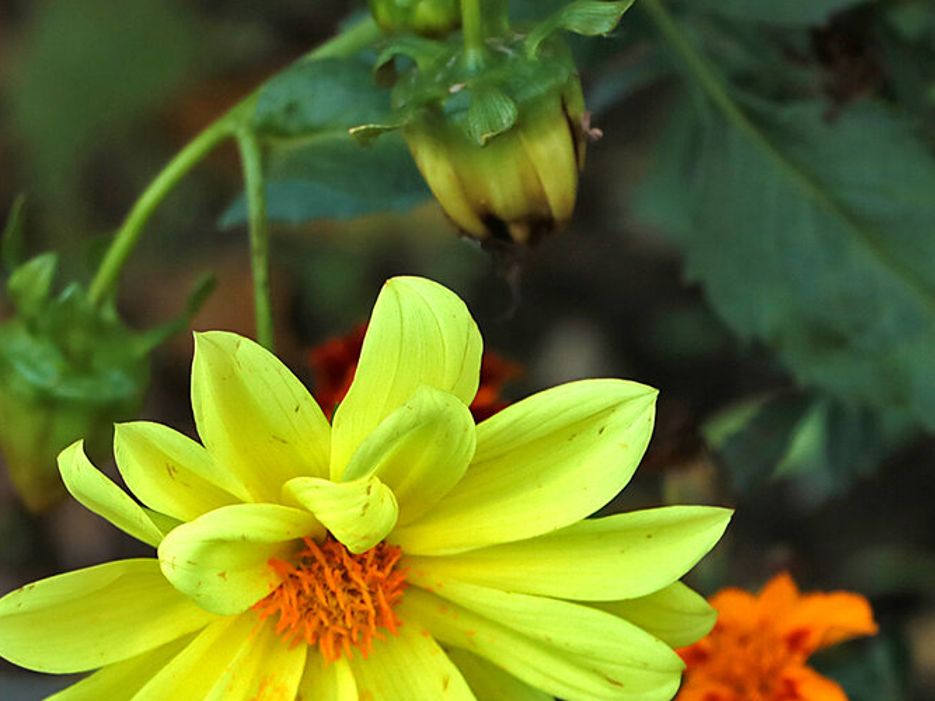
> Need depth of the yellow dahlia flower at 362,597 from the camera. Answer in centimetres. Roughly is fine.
29 centimetres
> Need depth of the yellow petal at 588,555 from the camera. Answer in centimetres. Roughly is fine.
28 centimetres
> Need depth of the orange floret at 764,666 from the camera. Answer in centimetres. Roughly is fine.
31 centimetres
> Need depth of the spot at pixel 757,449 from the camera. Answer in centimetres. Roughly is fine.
38 centimetres
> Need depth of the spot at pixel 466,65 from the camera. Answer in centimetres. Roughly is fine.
29 centimetres
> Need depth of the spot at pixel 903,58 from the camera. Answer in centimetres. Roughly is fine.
37 centimetres
